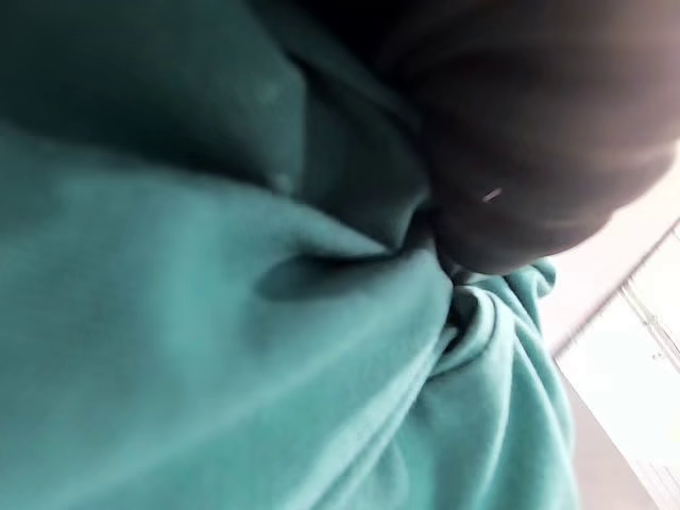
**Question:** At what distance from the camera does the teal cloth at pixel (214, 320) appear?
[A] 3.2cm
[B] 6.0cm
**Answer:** [B] 6.0cm

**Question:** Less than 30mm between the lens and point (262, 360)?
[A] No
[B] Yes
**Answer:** [A] No

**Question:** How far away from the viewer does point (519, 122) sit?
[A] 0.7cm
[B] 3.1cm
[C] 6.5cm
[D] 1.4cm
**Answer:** [C] 6.5cm

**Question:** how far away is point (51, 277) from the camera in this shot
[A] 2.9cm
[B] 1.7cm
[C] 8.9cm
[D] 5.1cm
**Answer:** [D] 5.1cm

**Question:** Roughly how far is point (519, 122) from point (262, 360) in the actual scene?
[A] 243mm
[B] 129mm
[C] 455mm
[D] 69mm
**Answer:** [D] 69mm

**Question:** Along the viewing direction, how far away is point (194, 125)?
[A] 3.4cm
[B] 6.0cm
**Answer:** [B] 6.0cm

